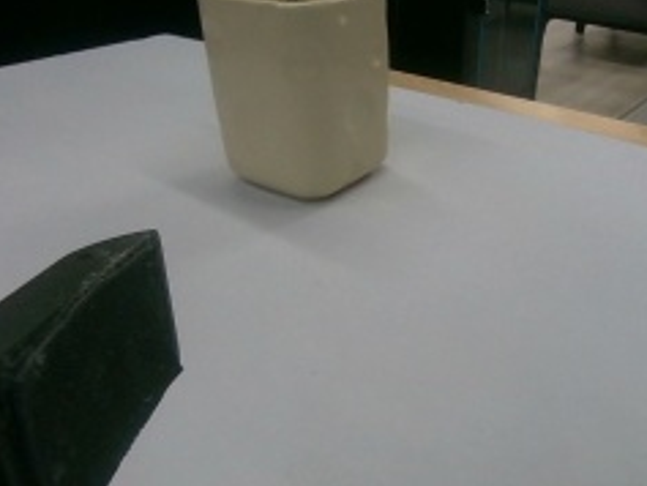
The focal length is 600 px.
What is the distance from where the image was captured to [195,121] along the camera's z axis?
0.480 metres

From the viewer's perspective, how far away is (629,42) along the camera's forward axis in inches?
138.71

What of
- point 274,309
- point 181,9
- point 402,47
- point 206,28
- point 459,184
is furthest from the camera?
point 402,47

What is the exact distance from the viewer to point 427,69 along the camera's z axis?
164.6 centimetres

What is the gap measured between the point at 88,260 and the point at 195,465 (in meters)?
0.137

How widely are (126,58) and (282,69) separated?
395 mm

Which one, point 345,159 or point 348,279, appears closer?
point 348,279

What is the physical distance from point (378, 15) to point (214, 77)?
9.6cm

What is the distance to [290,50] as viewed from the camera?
0.302m

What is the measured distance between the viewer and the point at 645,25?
9.493 ft

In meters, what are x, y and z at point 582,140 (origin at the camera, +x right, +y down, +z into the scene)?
(0.188, -0.075, 0.410)

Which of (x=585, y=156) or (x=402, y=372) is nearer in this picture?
(x=402, y=372)

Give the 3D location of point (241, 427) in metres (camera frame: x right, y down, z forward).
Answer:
(-0.028, 0.064, 0.211)

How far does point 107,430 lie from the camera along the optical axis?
0.244 ft

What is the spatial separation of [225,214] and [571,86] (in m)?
2.882

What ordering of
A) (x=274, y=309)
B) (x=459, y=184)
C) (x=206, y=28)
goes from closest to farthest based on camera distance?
(x=274, y=309)
(x=206, y=28)
(x=459, y=184)

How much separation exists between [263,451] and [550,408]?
3.99 inches

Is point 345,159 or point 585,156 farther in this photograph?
point 585,156

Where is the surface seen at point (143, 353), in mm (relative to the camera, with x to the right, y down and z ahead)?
(-24, 15, 83)

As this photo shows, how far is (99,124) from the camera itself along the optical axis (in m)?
0.485

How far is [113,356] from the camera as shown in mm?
76

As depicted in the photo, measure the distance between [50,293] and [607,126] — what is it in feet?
1.641

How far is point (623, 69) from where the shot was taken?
3015mm
